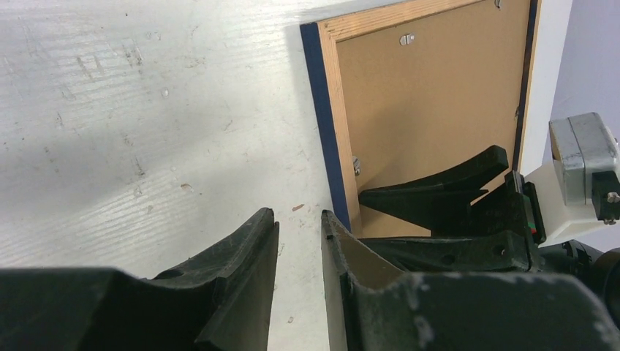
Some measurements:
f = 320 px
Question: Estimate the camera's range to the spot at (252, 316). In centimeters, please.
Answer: Around 9.4cm.

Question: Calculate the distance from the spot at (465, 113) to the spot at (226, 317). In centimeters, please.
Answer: About 41.9cm, straight-line.

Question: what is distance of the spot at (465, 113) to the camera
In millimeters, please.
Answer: I'd say 404mm.

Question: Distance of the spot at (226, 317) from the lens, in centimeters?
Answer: It's roughly 6.5cm from the lens.

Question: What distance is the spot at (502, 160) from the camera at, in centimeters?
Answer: Roughly 23.4cm from the viewpoint.

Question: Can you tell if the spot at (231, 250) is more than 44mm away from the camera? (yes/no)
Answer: yes

